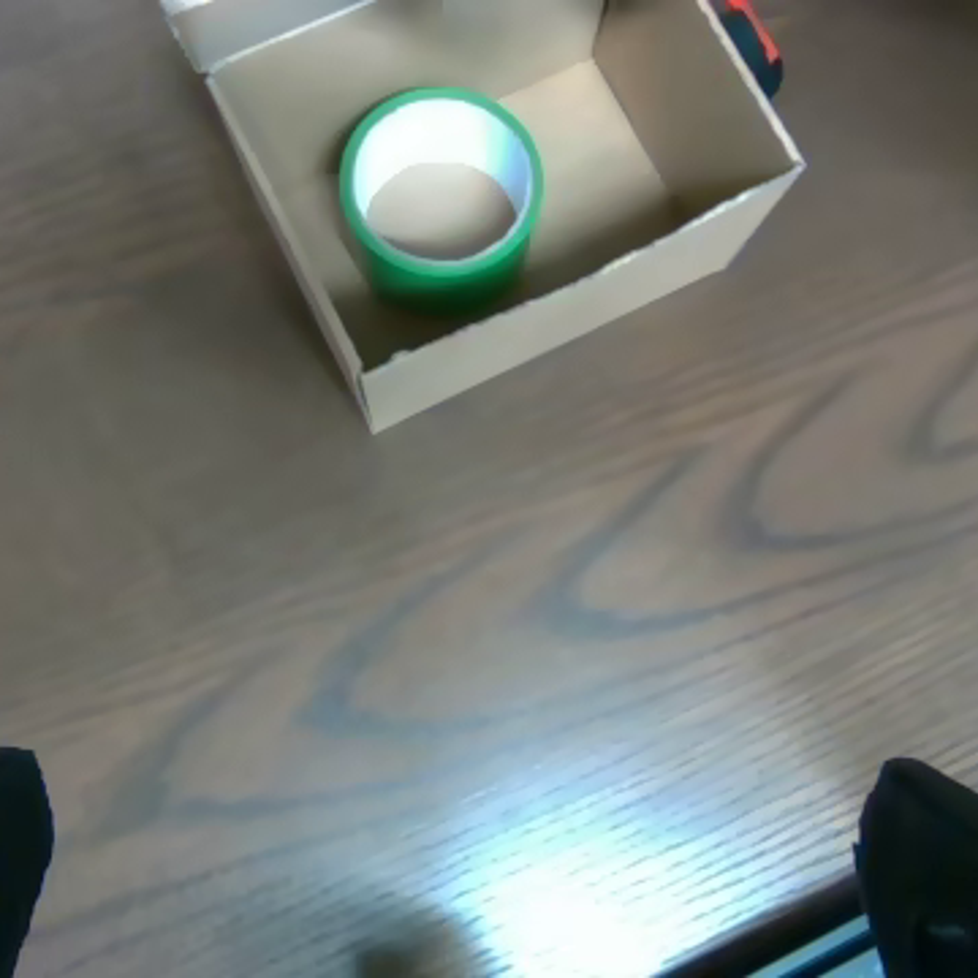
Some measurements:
how far in front of the tool tip is the box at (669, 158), along the approach
A. 37.8cm
B. 24.6cm
A. 37.8cm
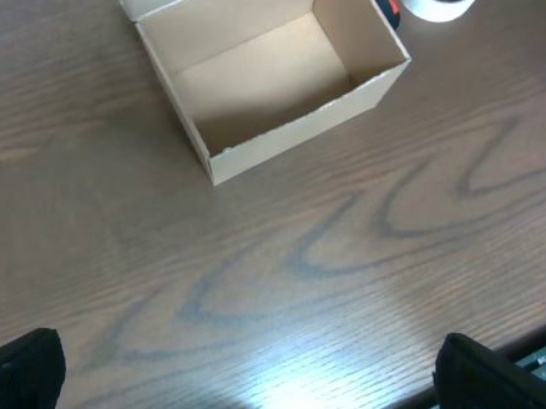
how far in front of the tool tip is the box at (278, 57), along the approach
A. 22.1cm
B. 39.7cm
B. 39.7cm
